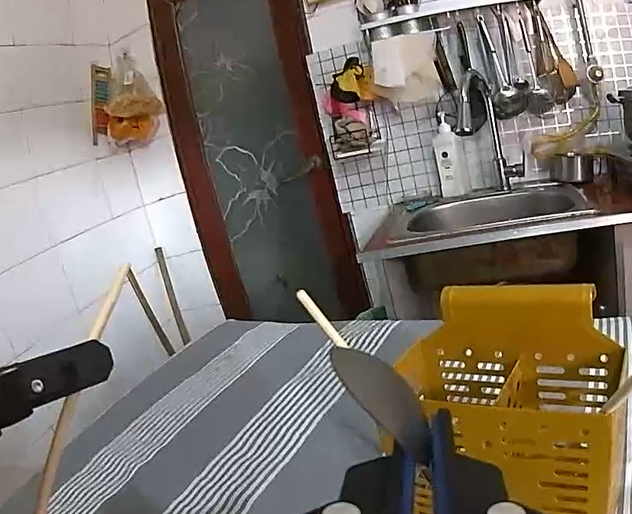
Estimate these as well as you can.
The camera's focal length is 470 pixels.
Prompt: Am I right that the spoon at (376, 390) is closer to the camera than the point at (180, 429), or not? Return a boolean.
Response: true

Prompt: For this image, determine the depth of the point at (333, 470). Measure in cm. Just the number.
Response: 39.2

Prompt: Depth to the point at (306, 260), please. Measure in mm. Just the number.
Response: 1800

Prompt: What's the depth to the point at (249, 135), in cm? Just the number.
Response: 172.7

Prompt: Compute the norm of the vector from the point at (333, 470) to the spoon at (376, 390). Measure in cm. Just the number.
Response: 32.0

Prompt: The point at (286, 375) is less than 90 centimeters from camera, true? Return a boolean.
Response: true

